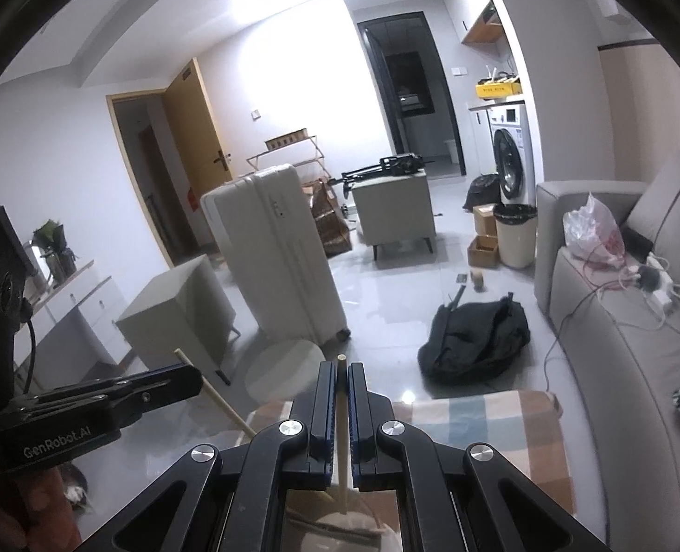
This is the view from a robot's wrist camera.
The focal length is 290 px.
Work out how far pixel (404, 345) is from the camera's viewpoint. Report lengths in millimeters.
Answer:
I'd estimate 1082 mm.
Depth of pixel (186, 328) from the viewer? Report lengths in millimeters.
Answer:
Depth: 949 mm.
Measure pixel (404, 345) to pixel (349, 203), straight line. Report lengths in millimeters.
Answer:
Best guess: 1781 mm.
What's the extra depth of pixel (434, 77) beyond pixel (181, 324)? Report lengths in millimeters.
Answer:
Looks like 2678 mm.
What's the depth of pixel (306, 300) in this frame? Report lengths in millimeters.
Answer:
1011 mm from the camera.
